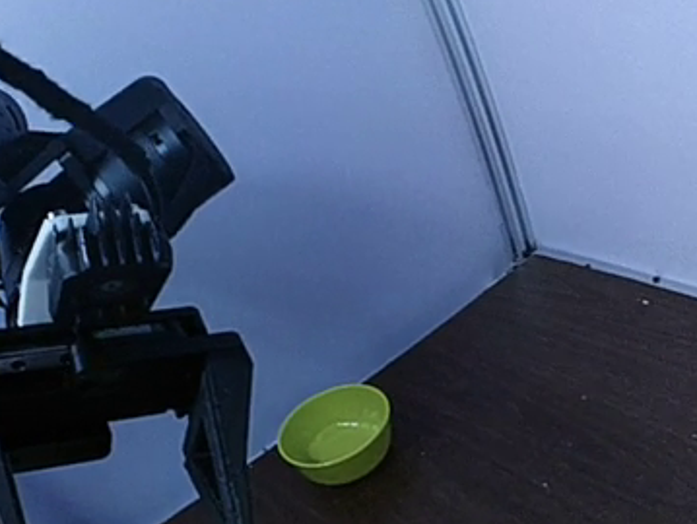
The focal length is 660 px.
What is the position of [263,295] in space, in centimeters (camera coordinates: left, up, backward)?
(9.4, -3.8, -72.5)

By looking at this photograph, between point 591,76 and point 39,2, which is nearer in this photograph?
point 39,2

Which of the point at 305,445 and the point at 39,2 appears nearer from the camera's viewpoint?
the point at 39,2

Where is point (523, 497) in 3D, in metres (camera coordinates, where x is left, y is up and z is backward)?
(-0.149, -0.193, -0.513)

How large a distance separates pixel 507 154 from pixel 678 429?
0.443m

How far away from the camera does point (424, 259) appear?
833 millimetres

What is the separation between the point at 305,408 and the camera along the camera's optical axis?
25.68 inches

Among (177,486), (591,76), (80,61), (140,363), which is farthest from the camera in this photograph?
(177,486)

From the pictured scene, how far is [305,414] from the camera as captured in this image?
2.137ft

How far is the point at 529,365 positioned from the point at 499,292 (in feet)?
0.518

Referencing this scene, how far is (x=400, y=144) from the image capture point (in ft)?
2.575

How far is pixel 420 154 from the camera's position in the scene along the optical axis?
80.2 cm

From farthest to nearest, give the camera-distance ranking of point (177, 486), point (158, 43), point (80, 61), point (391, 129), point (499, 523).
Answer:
point (391, 129) → point (177, 486) → point (158, 43) → point (80, 61) → point (499, 523)

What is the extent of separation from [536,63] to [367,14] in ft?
0.661

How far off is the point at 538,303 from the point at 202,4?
0.496 m

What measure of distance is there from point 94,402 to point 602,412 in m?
0.466

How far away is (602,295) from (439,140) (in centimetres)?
27.4

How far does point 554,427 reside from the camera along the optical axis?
0.571m

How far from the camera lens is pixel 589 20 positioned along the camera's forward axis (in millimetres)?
626

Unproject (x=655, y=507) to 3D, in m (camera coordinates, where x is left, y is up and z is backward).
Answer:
(-0.243, -0.183, -0.450)

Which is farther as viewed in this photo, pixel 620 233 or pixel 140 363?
pixel 620 233

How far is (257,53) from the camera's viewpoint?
67.2 centimetres

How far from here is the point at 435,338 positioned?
76.6 centimetres
